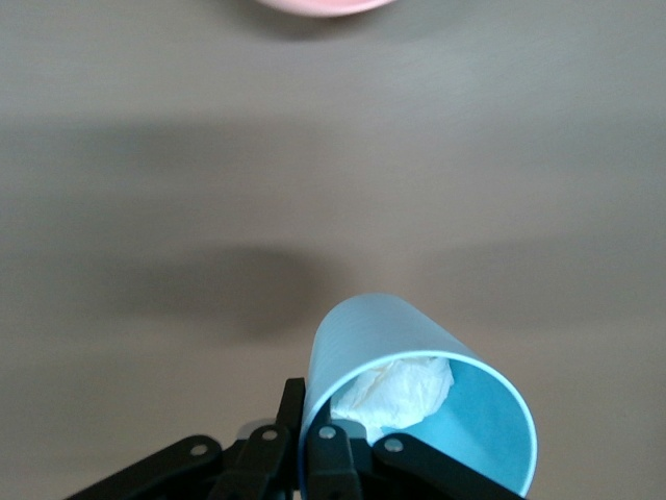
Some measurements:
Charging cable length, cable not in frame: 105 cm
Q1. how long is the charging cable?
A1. 105 cm

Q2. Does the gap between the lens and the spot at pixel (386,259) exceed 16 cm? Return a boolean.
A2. True

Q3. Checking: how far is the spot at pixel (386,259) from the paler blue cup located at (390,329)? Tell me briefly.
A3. Around 13.6 cm.

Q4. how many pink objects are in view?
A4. There is one pink object, partly in view.

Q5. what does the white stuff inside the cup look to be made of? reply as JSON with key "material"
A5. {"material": "crumpled tissue or paper"}

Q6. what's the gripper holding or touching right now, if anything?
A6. a light blue cup

